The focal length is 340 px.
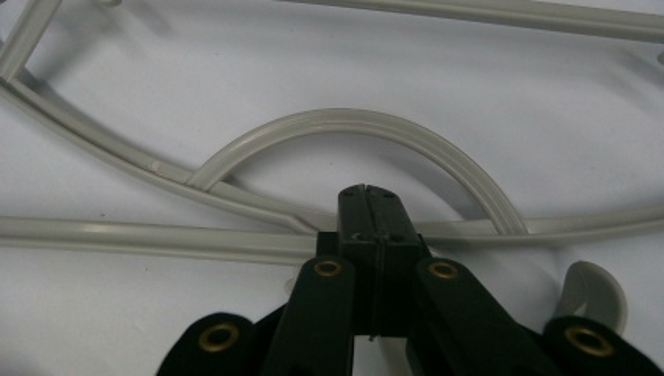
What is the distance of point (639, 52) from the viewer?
0.153m

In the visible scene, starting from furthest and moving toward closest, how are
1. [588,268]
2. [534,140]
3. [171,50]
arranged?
[171,50]
[534,140]
[588,268]

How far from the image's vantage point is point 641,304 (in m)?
0.120

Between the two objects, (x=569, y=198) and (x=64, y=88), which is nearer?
(x=569, y=198)

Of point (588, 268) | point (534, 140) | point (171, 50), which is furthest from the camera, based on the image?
point (171, 50)

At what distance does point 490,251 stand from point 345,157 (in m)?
0.067

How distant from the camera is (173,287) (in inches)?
5.02

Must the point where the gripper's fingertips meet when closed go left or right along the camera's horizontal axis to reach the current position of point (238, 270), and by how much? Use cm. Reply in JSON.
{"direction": "left", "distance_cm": 4.4}

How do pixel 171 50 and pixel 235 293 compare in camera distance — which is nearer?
pixel 235 293

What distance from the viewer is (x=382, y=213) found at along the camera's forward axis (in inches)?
3.46

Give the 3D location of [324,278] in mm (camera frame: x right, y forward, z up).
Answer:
(-1, 67, -18)

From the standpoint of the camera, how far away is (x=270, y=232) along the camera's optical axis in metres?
0.132

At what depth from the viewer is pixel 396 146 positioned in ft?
0.466

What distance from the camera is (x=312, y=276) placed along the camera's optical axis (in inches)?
2.67

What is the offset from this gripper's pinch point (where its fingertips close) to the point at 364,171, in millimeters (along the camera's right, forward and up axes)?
(4, 27, 13)

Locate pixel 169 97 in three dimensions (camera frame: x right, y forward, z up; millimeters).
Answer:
(-73, 154, 41)

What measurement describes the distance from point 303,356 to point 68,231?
13.4 cm

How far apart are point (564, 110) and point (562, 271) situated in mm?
69

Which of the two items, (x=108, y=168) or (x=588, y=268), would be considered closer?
(x=588, y=268)

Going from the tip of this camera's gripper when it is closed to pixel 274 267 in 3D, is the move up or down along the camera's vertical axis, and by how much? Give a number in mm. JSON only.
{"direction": "down", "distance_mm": 23}

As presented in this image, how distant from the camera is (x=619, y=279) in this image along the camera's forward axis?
12.3cm

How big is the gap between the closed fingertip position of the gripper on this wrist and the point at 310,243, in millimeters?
20

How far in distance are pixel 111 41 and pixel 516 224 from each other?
198 mm

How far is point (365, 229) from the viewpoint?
0.081 metres

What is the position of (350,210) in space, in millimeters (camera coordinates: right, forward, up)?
(5, 90, -6)

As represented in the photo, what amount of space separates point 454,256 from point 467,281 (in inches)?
2.42

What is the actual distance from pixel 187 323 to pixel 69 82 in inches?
4.98
